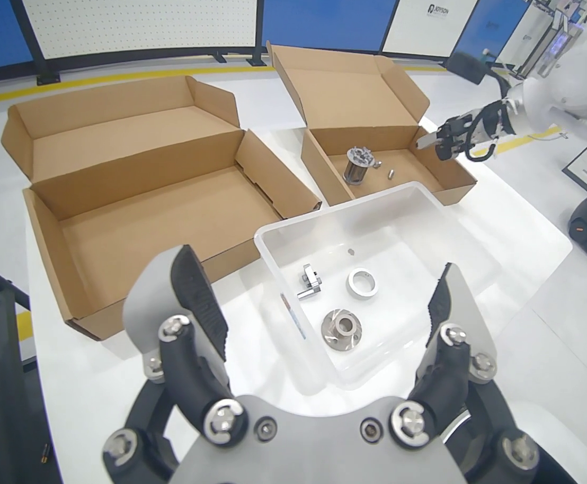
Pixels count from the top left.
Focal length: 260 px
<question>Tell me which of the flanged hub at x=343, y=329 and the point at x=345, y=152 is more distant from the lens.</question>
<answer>point at x=345, y=152</answer>
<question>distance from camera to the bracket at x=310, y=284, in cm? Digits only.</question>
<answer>36.6</answer>
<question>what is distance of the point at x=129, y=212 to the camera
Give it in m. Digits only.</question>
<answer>0.413</answer>
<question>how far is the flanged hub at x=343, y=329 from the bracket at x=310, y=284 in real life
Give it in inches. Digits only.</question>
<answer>3.1</answer>
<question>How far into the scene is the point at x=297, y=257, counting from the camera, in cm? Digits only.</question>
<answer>39.5</answer>
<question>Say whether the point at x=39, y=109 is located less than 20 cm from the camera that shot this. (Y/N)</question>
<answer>N.</answer>
